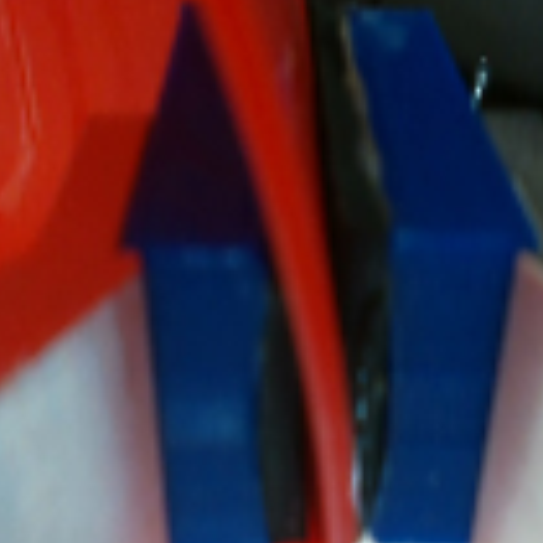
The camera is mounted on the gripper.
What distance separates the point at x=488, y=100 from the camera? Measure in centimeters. 30.9
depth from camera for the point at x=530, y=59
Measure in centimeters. 30.2
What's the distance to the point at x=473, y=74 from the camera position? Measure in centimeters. 30.7
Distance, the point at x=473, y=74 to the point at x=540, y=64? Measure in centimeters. 3.0
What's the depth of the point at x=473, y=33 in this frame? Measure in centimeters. 30.2
